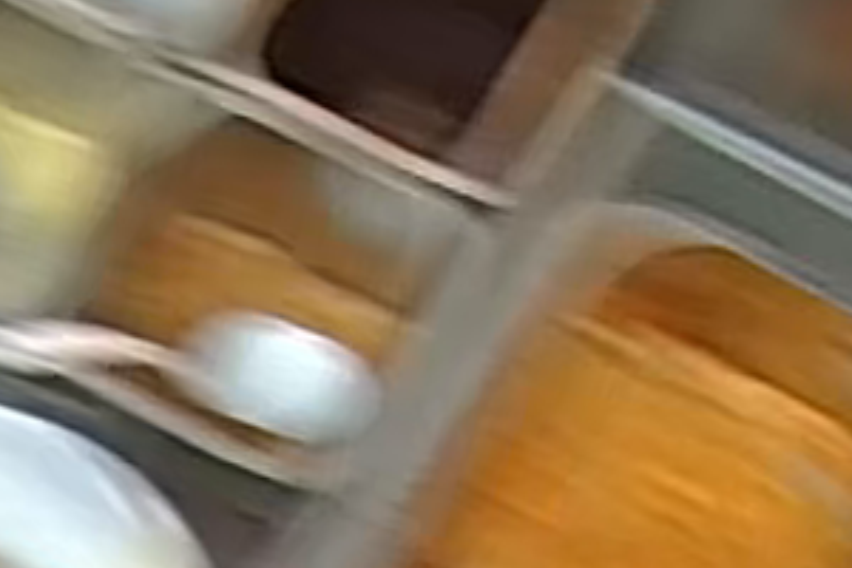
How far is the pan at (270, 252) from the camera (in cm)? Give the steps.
Edges: (345, 138), (182, 442)
Real size ≈ 13.6 cm
Apparent size = √((345 - 182)² + (442 - 138)²) = 345 px
Focal length ≈ 2050 px
Distance from the camera = focal length × real size / apparent size = 2050 × 13.6 / 345 = 80.8 cm
